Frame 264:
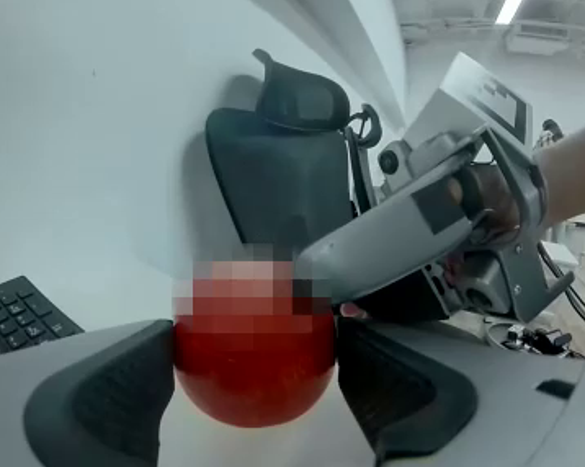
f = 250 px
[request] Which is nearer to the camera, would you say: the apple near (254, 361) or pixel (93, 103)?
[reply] Looks like the apple near (254, 361).
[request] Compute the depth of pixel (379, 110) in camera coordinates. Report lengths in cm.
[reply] Approximately 213.2 cm.
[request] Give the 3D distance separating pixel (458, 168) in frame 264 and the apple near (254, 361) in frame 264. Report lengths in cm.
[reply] About 13.0 cm, straight-line.
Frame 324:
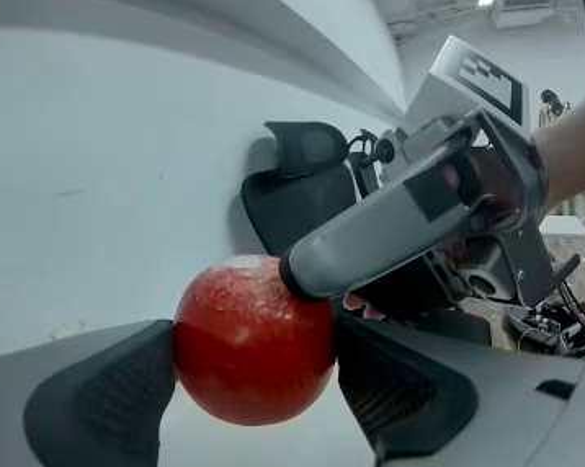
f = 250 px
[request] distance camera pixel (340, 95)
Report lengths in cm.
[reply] It's 131.5 cm away.
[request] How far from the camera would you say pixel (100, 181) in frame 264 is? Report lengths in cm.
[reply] Close to 28.5 cm.
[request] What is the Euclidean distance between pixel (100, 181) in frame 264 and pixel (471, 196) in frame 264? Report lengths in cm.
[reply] The distance is about 40.8 cm.
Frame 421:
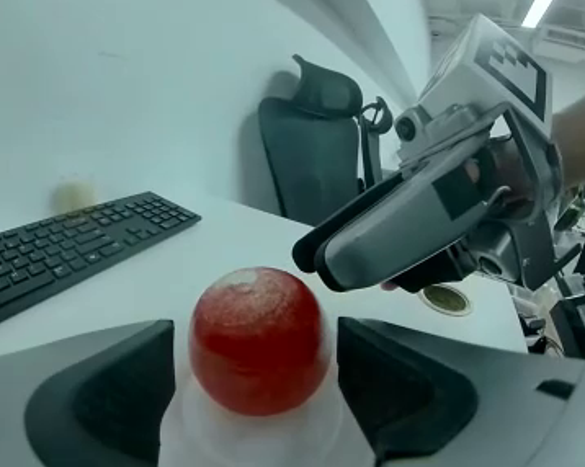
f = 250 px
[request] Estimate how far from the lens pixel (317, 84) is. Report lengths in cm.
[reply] I'd say 68.1 cm.
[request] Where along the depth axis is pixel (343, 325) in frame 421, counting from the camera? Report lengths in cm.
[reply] About 9.2 cm.
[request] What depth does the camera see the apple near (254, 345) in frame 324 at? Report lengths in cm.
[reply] Roughly 7.8 cm.
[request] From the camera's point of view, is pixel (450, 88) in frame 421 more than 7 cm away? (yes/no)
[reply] yes
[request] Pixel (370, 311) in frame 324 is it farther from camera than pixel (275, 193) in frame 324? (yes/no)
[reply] no
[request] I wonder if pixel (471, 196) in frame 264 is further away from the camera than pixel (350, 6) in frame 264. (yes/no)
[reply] no
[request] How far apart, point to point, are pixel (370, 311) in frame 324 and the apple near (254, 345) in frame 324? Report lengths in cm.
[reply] ~12.7 cm
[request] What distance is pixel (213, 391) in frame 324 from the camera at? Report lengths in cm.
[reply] Close to 7.9 cm.
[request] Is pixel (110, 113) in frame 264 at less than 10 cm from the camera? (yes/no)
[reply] no
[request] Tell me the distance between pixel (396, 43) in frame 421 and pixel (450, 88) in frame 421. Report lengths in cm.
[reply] I'd say 154.8 cm.
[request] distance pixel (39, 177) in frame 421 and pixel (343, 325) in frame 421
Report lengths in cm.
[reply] I get 46.0 cm.
